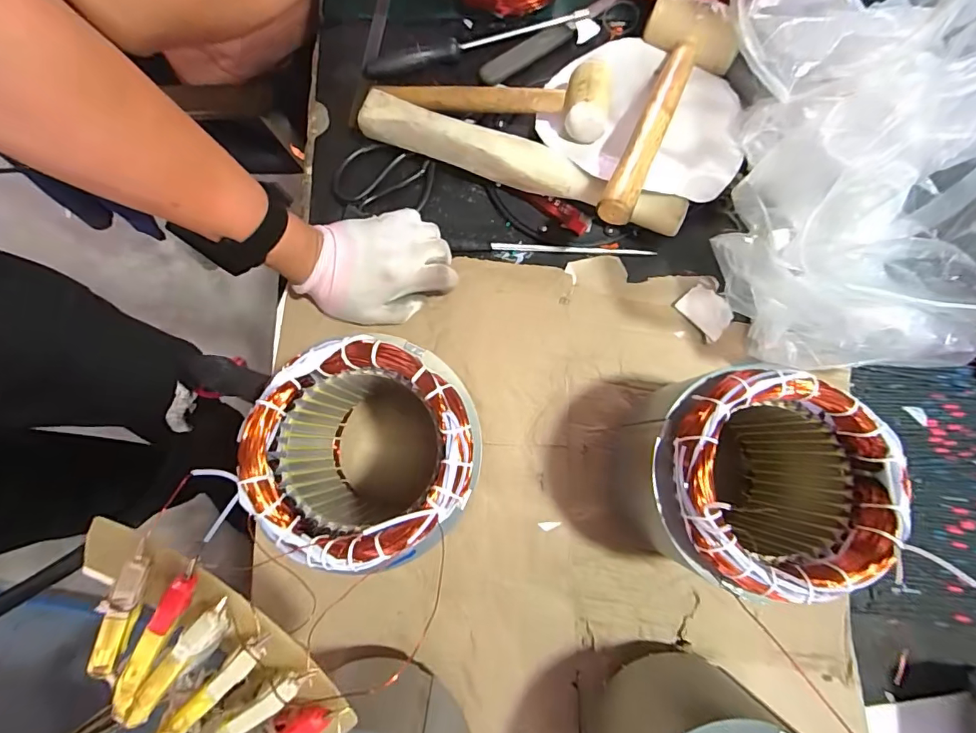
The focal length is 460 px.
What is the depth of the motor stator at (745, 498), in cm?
35.6
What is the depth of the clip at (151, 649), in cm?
24.2
